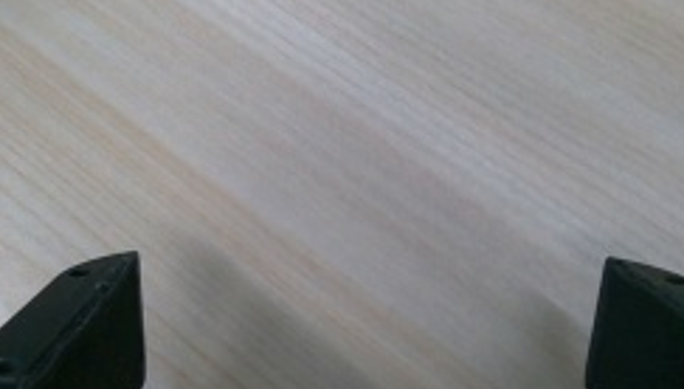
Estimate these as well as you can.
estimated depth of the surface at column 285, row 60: 5.0 inches
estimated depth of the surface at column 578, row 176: 4.6 inches
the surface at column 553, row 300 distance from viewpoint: 4.4 inches
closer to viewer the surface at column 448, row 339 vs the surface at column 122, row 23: the surface at column 448, row 339
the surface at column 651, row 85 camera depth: 4.8 inches
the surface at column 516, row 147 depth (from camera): 4.7 inches
